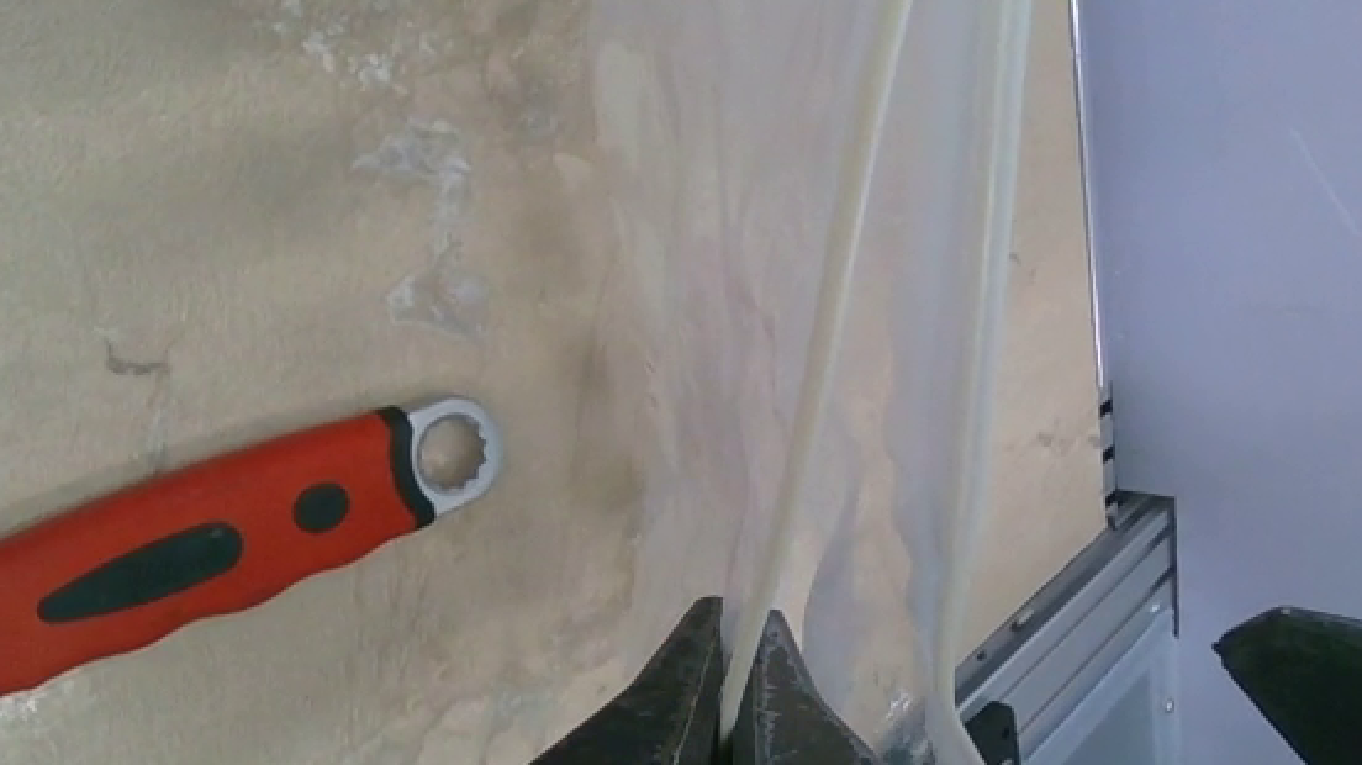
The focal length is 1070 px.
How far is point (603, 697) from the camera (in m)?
0.35
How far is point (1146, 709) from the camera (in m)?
0.67
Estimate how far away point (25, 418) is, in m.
0.22
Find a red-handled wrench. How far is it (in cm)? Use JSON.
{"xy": [193, 544], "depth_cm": 23.8}
